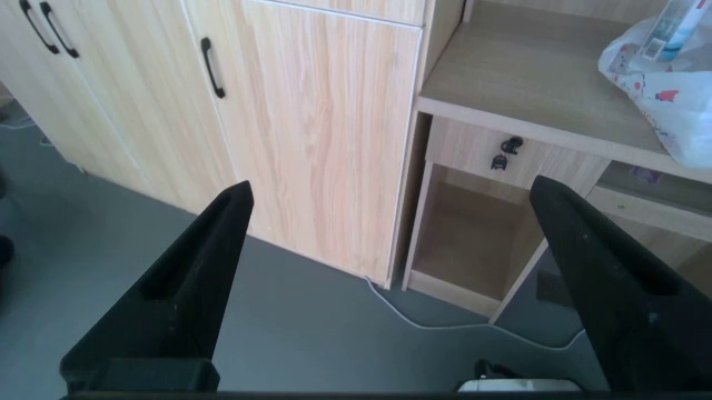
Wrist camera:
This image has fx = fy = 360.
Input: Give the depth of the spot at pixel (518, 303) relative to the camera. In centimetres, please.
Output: 100.7 centimetres
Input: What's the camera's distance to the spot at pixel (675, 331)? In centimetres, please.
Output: 7.2 centimetres
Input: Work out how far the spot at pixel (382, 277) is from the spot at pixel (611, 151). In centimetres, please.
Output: 59.3 centimetres
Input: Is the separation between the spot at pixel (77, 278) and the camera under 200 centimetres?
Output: yep
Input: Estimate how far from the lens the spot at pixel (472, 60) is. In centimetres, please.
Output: 63.7 centimetres
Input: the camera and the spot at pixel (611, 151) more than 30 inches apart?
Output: nope
